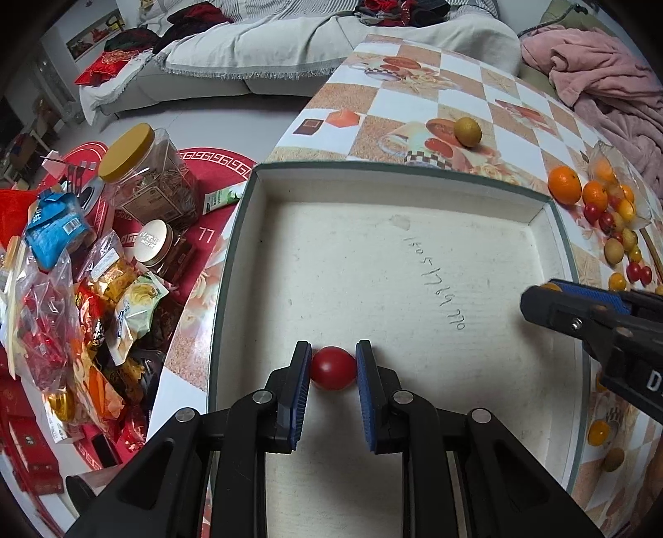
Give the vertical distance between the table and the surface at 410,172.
1.2in
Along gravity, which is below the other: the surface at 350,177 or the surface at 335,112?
the surface at 335,112
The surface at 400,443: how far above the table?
2.5in
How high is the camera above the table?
5.6in
